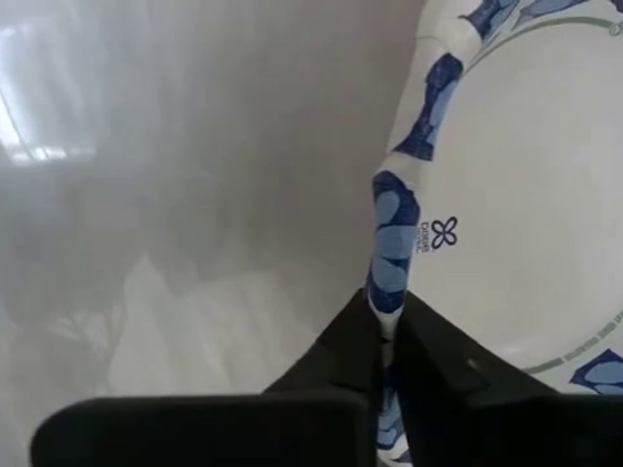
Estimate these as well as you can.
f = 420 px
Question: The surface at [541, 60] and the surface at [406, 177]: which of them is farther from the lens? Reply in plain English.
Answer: The surface at [541, 60] is deeper.

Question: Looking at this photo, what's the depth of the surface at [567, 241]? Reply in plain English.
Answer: 16.0 cm from the camera.

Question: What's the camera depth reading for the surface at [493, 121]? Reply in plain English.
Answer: Its depth is about 13.7 cm.

